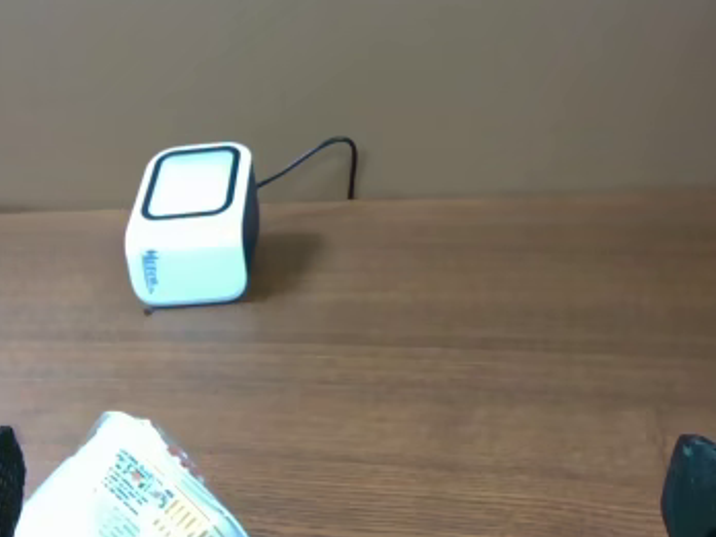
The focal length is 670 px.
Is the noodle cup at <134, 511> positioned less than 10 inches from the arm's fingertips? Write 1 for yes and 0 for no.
1
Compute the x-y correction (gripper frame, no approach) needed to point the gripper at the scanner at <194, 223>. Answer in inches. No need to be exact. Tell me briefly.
Go 4 inches to the left and 5 inches down.
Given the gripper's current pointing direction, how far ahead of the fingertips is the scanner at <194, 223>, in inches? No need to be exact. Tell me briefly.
The scanner at <194, 223> is 15 inches ahead.
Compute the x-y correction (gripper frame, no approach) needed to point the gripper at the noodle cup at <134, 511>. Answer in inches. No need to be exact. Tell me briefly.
It's 3 inches to the left and 5 inches down.
